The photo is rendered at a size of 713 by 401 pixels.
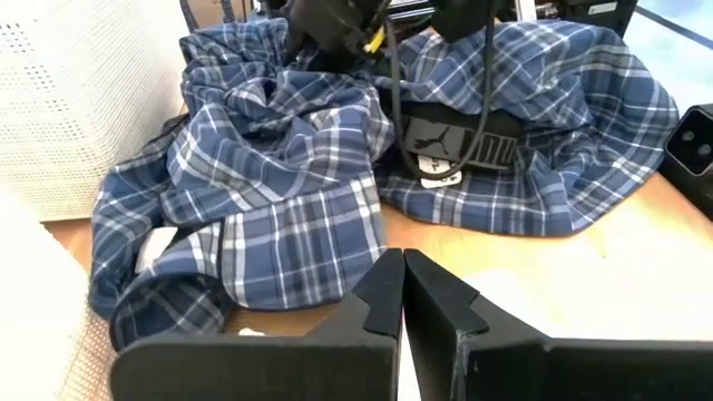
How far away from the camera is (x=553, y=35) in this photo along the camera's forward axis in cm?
28.6

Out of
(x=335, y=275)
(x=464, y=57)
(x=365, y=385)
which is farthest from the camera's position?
(x=464, y=57)

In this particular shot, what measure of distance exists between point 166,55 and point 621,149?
0.533m

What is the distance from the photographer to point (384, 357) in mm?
34

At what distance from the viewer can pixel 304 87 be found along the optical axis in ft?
0.867

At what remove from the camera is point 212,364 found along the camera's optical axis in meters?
0.035

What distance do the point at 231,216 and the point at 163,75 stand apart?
1.105 feet

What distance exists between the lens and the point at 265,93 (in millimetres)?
271

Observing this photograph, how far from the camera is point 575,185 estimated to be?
31.6 centimetres

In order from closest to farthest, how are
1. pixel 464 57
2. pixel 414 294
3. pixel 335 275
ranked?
1. pixel 414 294
2. pixel 335 275
3. pixel 464 57

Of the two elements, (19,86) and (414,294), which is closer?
(414,294)

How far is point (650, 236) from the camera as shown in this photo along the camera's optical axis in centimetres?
28.4

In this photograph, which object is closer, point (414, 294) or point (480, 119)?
point (414, 294)

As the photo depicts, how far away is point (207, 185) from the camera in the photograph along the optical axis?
0.748ft

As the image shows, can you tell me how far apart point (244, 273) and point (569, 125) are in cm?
29.2

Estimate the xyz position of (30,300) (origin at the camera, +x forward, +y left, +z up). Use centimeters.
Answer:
(19.2, 17.7, -5.1)

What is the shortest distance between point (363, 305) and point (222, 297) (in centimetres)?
20.0

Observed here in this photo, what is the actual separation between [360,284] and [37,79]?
1.051 ft

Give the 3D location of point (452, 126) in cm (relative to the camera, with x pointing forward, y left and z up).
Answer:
(29.7, -7.7, 6.5)

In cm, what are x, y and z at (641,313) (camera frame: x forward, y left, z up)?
(24.4, -19.2, -7.4)

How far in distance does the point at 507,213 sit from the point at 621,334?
11.3 centimetres

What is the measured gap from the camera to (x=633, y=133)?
332 mm

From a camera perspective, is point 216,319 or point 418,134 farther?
point 418,134
